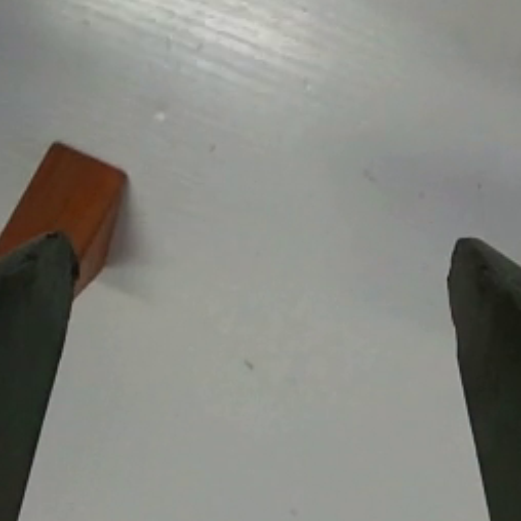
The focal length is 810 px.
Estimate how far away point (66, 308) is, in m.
0.151
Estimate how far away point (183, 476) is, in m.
0.326
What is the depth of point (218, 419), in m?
0.309
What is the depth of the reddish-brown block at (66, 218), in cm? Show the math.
Actual span ≈ 3.3 cm
Endpoints: (22, 199), (112, 239)
Apparent span = √((112 − 22)² + (239 − 199)²) = 98 px
Depth = focal length × actual span ÷ apparent span = 810 × 3.3 ÷ 98 = 27.3 cm
